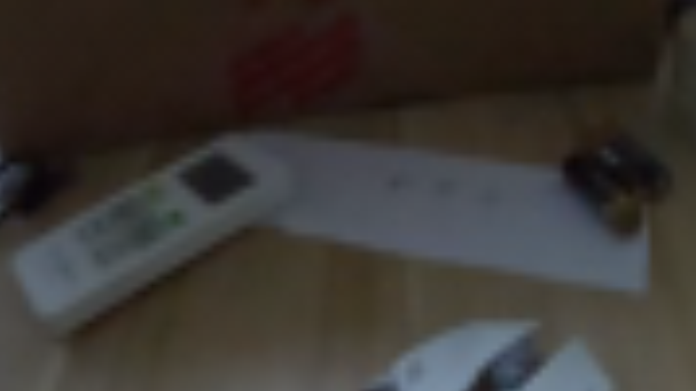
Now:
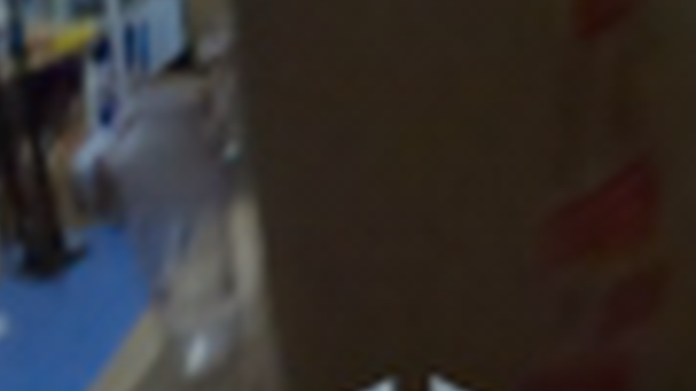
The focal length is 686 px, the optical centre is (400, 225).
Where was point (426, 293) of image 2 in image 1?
out of view
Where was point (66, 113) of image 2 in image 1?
out of view
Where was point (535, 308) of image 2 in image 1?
out of view
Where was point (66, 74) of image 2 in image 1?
out of view
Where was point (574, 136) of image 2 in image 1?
out of view
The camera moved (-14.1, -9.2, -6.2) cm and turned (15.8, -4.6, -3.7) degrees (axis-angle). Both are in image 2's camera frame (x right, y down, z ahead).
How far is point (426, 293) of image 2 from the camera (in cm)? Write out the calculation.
Match in image 1: out of view, so can't triangulate
Estimated depth: about 39.9 cm
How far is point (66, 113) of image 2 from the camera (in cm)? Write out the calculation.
Match in image 1: out of view, so can't triangulate
Estimated depth: about 283.6 cm
